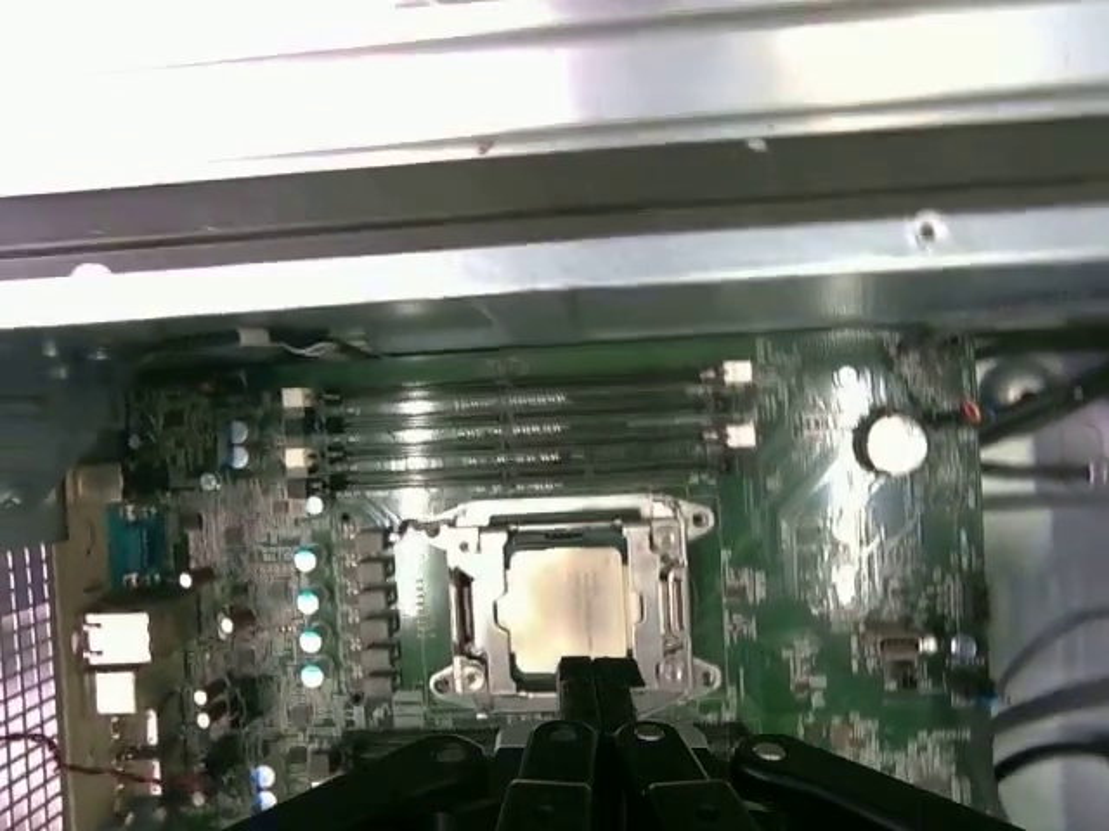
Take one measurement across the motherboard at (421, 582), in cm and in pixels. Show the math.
True span ≈ 31.0 cm
Edge pixels: (109, 593), (983, 565)
Apparent span = √((983 - 109)² + (593 - 565)²) = 874 px
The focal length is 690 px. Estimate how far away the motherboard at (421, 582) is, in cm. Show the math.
Depth = focal length × true span / apparent span = 690 × 31.0 / 874 = 24.5 cm
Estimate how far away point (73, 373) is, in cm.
19.7
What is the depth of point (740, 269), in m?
0.09
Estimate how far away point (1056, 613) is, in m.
0.25
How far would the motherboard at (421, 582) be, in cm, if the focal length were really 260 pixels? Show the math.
Depth = focal length × true span / apparent span = 260 × 31.0 / 874 = 9.2 cm
